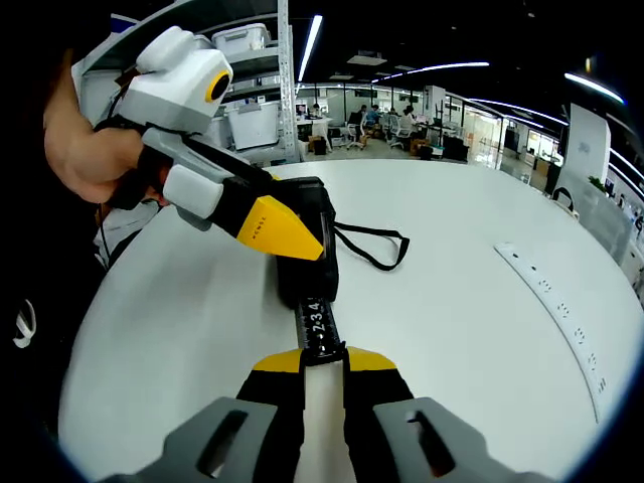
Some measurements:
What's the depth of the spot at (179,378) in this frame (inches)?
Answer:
4.2 in
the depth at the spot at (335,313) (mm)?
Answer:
160 mm
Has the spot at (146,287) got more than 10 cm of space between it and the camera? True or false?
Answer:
true
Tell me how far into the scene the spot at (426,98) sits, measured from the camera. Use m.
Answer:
4.508 m
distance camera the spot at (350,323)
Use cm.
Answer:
15.2 cm
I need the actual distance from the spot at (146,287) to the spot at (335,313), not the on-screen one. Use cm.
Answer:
21.9 cm
